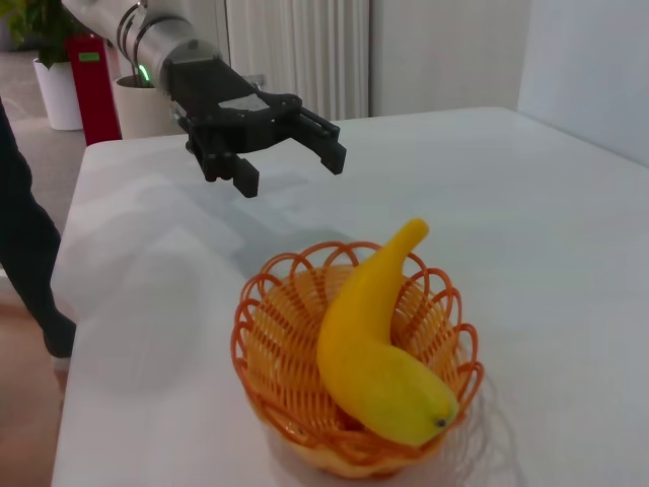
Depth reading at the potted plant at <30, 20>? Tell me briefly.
Looks like 3.02 m.

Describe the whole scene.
A yellow banana-shaped object sits in an orange woven basket on a white table. A robot arm with a black gripper reaches in from the upper left. Behind the table are a red stand, pots with greenery, and part of a person's dark-clothed leg.

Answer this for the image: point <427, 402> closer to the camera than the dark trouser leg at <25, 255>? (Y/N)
Y.

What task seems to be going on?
Picking or placing fruit with a robot arm

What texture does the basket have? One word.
Woven

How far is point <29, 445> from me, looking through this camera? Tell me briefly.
The camera is 1.32 m from point <29, 445>.

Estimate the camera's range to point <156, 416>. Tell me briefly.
Maybe 0.33 m.

